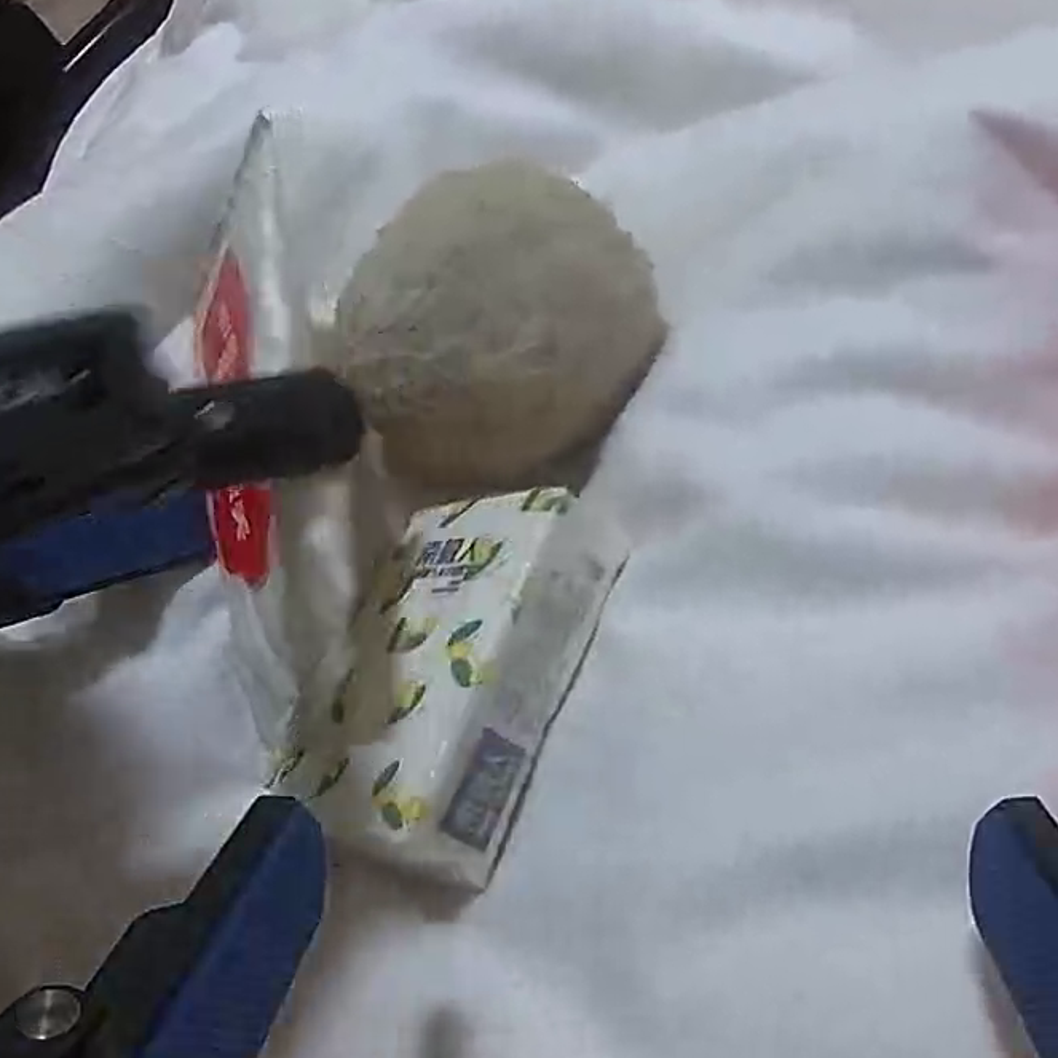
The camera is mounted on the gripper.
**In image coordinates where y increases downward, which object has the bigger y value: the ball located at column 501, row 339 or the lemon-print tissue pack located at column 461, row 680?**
the lemon-print tissue pack

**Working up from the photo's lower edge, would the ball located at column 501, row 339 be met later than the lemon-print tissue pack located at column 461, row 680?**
yes

